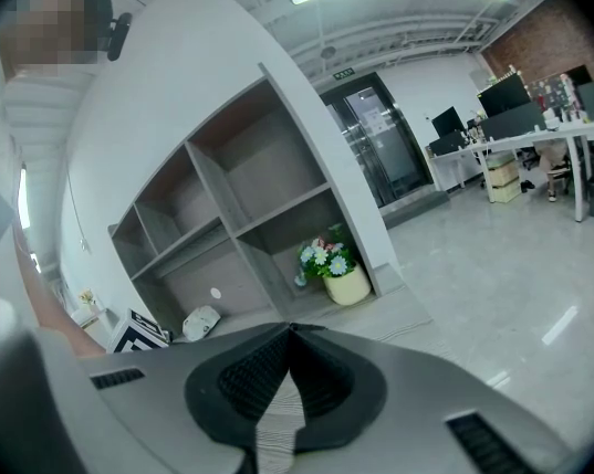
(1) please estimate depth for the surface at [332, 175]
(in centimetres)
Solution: 43.0 cm
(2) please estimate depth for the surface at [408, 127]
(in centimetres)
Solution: 249.2 cm
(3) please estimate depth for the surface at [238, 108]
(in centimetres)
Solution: 33.5 cm
